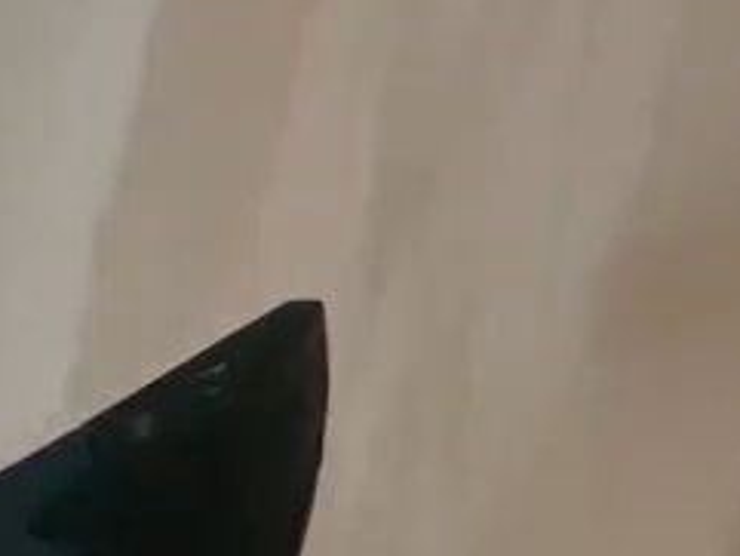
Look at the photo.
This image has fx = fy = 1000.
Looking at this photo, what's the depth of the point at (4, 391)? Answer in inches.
12.1 inches
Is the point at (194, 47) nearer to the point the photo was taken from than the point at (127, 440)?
no
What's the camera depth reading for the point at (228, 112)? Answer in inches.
10.7 inches
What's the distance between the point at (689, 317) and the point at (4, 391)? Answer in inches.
7.8 inches
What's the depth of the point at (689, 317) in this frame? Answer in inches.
9.1 inches
